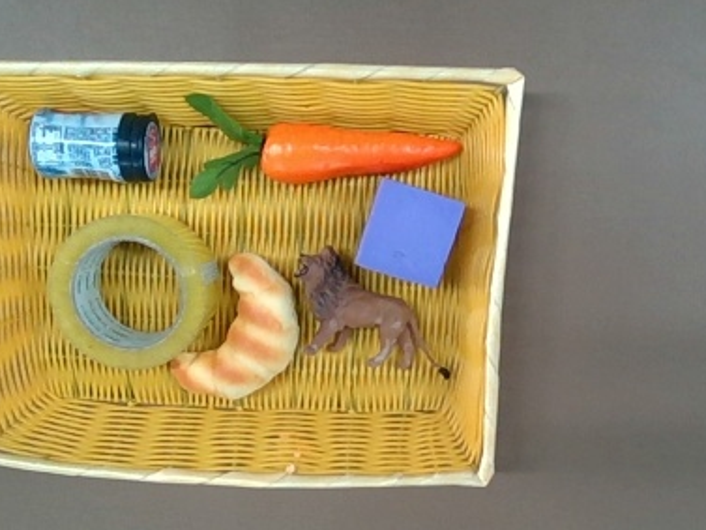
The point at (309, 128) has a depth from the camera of 52.5 cm.
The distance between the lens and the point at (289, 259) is 56.5 cm.
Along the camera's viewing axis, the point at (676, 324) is 55.7 cm out.
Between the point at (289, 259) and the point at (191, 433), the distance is 15.6 cm.
